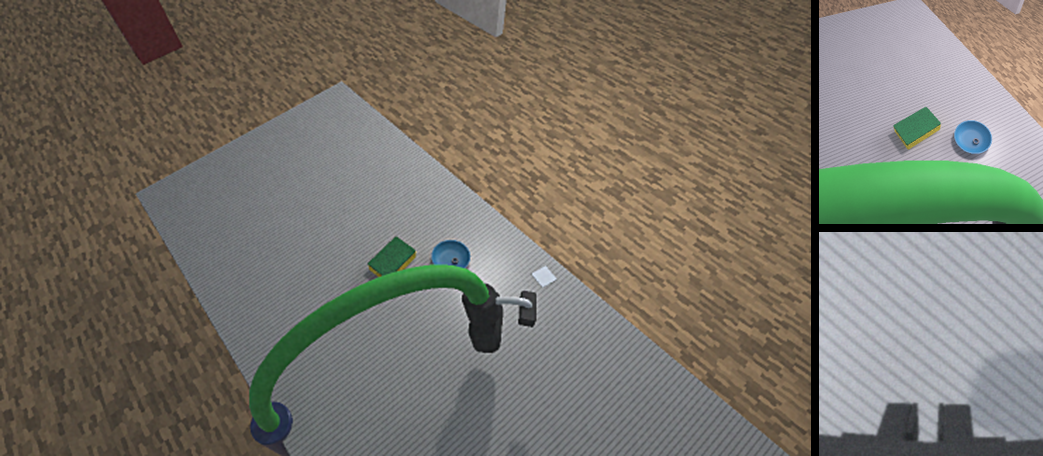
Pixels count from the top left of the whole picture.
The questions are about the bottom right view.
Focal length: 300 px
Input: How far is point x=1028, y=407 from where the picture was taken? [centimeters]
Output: The camera is 24.9 cm from point x=1028, y=407.
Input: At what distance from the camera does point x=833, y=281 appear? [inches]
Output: 8.9 in.
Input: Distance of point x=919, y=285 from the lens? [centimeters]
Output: Approximately 23.1 cm.
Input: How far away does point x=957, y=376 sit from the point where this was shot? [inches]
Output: About 9.5 in from the camera.
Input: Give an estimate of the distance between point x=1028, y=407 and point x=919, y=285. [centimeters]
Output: Just about 13.7 cm.
